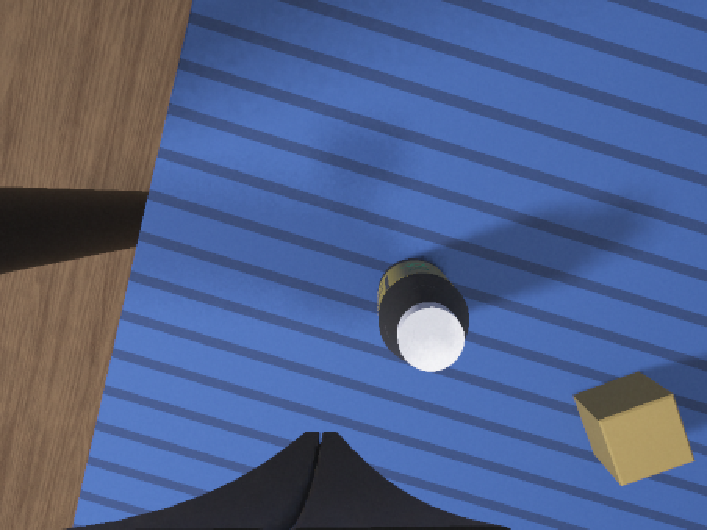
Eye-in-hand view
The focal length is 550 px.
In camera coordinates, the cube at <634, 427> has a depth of 13.0 in.
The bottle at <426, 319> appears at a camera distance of 9.7 in.
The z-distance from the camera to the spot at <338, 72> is 14.2 in.
